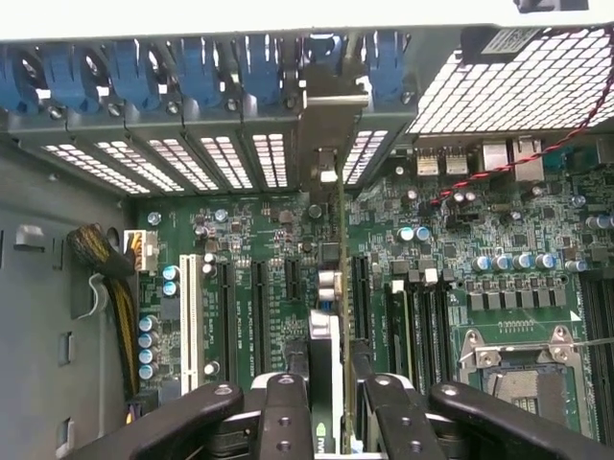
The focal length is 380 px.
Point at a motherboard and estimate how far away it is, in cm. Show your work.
Position in the image: (470, 287)
Opposite edges: (139, 292), (595, 300)
Span in the image = √((595 − 139)² + (300 − 292)²) = 456 px
True span ≈ 28.0 cm
Distance from the camera = focal length × true span ÷ span in the image = 380 × 28.0 ÷ 456 = 23.3 cm
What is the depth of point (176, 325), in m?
0.23
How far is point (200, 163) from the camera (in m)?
0.17
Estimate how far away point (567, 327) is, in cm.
23.2
